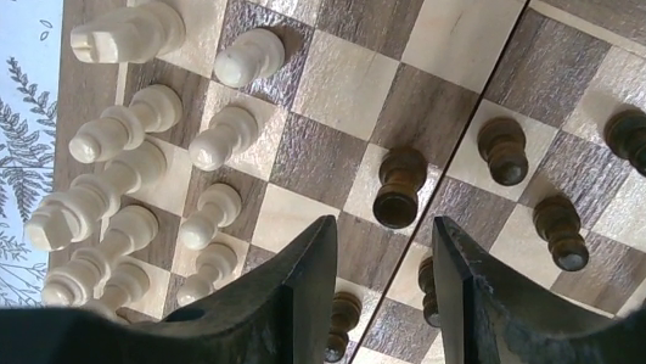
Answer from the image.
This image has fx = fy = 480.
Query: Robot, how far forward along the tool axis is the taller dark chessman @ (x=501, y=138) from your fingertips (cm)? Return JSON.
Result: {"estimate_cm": 2.2}
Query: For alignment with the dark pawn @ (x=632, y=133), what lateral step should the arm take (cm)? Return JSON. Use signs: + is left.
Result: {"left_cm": -7.6}
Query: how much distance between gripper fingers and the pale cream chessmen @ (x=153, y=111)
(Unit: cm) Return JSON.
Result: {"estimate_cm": 8.7}
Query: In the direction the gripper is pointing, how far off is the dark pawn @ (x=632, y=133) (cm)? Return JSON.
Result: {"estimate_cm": 1.9}
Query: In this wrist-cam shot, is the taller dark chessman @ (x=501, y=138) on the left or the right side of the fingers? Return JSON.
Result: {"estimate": "right"}
